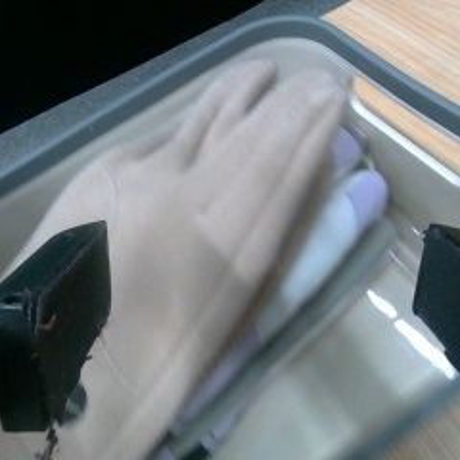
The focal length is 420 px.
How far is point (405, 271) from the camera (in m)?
0.225
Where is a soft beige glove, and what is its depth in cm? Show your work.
Location: (198, 194)
Edge pixels: (71, 184), (250, 303)
Apparent size = √((250 - 71)² + (303 - 184)²) = 215 px
Physical size ≈ 8.5 cm
Depth = focal length × physical size / apparent size = 420 × 8.5 / 215 = 16.6 cm
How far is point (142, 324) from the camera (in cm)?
14.4
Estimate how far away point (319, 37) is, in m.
0.220
